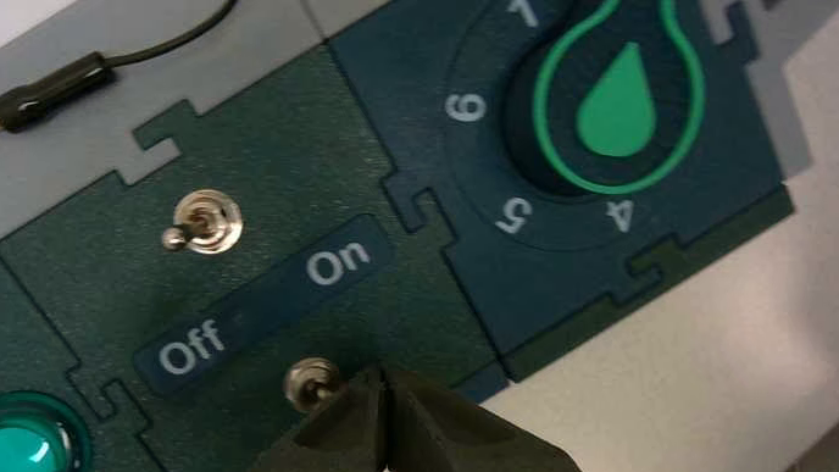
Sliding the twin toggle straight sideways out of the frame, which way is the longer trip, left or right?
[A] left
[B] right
[B]
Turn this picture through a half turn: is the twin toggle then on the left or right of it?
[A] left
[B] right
[B]
